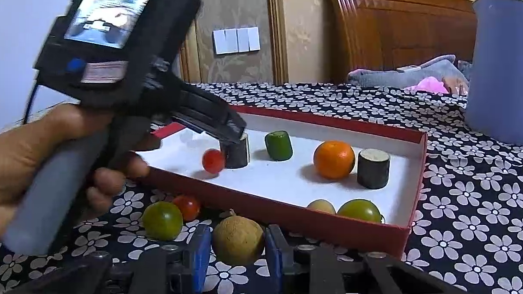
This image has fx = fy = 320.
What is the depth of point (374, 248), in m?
0.216
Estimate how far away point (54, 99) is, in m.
1.023
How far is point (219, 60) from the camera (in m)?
1.148
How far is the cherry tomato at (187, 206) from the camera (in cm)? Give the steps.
Real size ≈ 2.4 cm
Edge pixels: (181, 195), (195, 218)
Size in pixels = √((195 - 181)² + (218 - 195)²) = 27 px
Distance from the camera = focal length · real size / size in pixels = 320 · 2.4 / 27 = 28.4 cm
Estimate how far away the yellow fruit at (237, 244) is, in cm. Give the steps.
Real size ≈ 2.2 cm
Edge pixels: (237, 216), (237, 265)
Size in pixels = 265 - 216 = 49 px
Distance from the camera = focal length · real size / size in pixels = 320 · 2.2 / 49 = 14.4 cm
